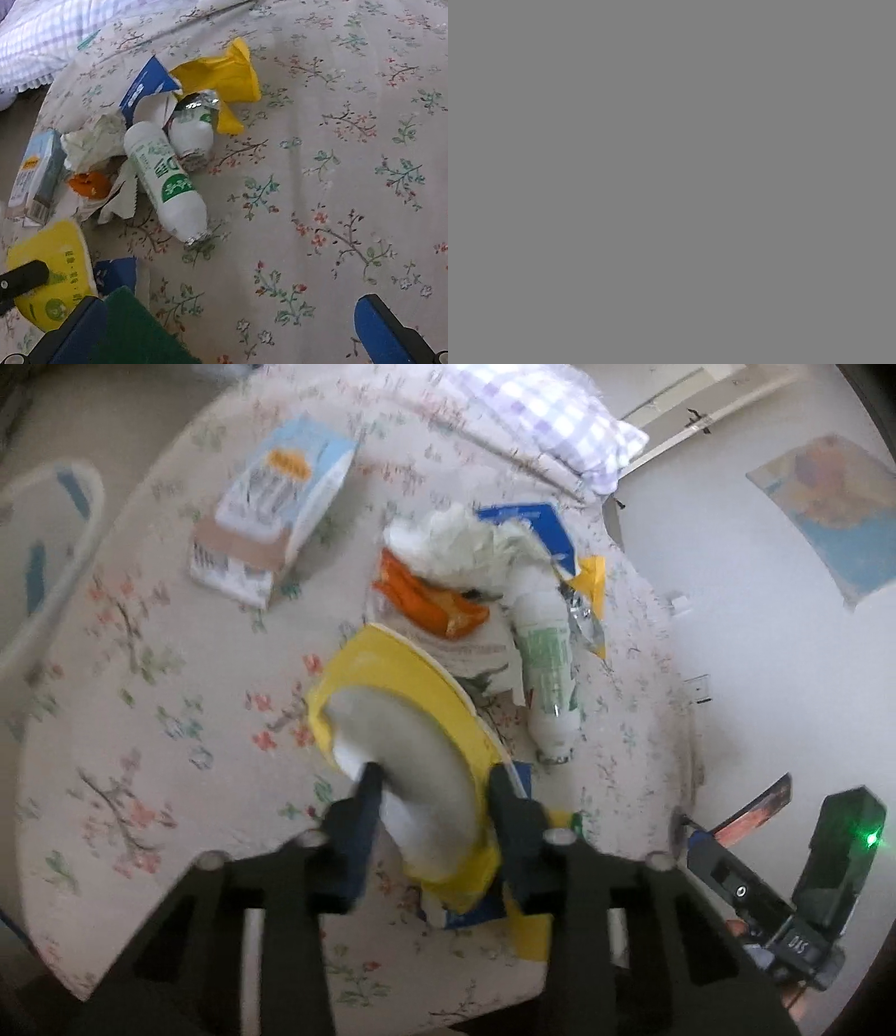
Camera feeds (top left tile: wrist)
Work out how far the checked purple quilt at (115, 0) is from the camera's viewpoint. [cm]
46.2 cm
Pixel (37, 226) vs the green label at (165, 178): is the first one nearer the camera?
No
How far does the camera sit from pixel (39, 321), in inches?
6.3 in
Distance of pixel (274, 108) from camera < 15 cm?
No
